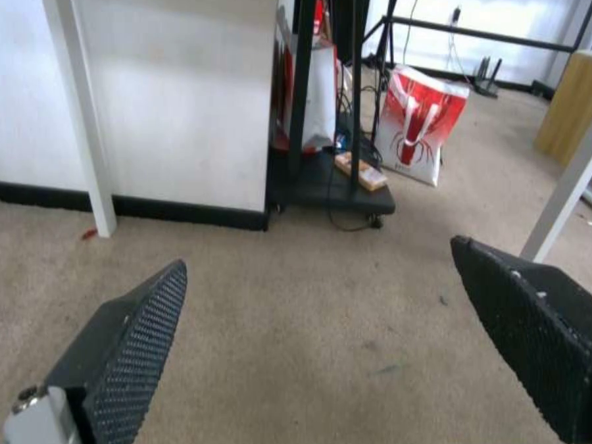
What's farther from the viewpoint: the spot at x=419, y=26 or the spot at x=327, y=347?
The spot at x=419, y=26.

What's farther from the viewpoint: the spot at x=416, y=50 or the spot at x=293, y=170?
The spot at x=416, y=50.

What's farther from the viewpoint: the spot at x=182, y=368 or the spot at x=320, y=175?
The spot at x=320, y=175.

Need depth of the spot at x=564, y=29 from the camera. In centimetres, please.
266.7 centimeters.

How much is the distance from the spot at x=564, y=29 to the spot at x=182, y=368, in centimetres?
347.7 centimeters.

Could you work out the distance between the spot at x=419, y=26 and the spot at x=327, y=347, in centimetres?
230.1 centimeters.

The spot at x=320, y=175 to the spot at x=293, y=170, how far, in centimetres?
11.8 centimeters.

